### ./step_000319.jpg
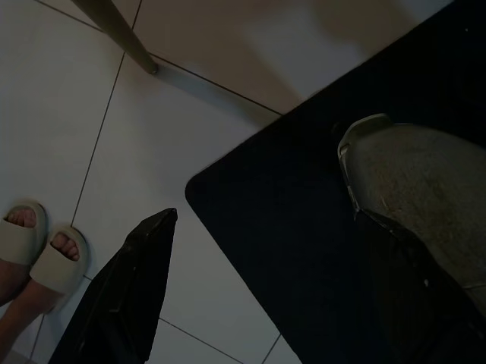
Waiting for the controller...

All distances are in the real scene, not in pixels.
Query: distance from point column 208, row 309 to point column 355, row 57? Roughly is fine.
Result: 52 centimeters
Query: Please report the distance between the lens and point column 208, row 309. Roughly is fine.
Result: 59 centimeters
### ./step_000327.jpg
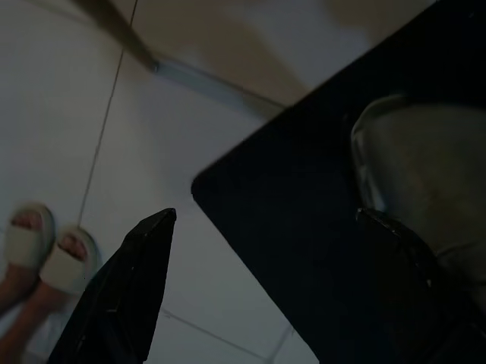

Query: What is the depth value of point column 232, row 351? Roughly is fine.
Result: 62 centimeters
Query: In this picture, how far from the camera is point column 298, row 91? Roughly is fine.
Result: 48 centimeters
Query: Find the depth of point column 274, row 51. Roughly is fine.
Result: 47 centimeters
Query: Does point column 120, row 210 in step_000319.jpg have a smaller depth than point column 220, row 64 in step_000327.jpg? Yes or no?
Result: no
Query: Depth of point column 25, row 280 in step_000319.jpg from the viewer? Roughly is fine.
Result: 58 centimeters
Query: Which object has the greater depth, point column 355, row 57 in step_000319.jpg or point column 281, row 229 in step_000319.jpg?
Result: point column 281, row 229 in step_000319.jpg
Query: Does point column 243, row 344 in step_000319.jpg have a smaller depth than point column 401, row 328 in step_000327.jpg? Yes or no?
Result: no
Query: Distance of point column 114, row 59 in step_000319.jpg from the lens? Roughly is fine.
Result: 51 centimeters
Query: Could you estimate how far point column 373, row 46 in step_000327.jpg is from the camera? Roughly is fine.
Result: 45 centimeters
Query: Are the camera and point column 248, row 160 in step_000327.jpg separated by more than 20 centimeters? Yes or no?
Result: yes
